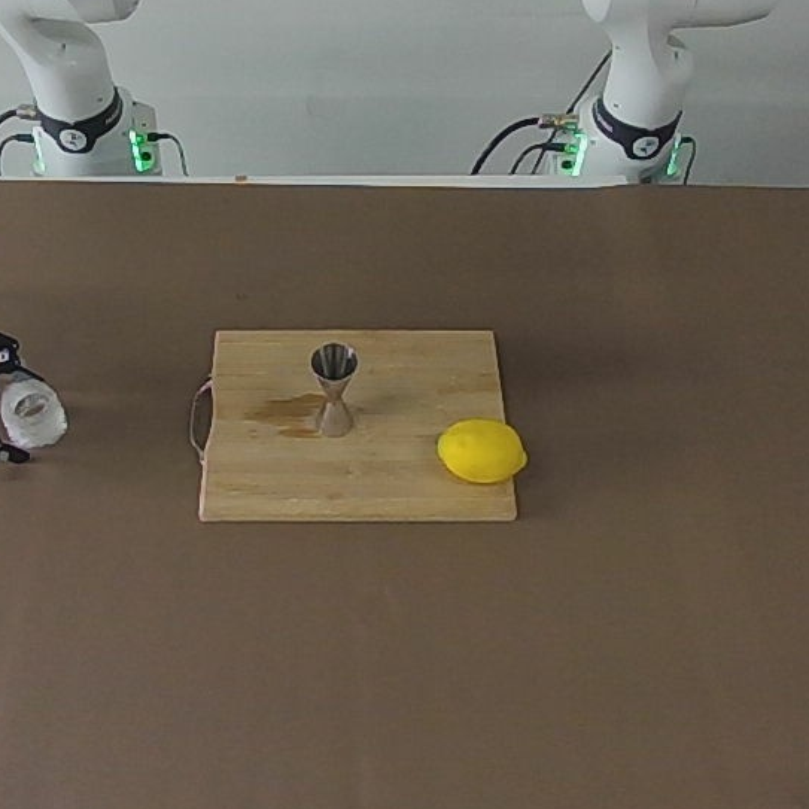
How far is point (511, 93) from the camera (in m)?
1.908
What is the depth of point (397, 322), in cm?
111.4
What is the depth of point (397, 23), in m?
1.767
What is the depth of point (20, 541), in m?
0.939
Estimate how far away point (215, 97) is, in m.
1.911
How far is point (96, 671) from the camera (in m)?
0.861
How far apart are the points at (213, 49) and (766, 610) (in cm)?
141.7
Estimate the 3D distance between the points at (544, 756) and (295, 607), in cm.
26.6
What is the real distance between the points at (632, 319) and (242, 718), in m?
0.647
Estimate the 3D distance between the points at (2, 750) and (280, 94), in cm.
141.9
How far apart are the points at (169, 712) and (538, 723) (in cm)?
34.0
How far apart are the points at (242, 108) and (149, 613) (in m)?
1.290
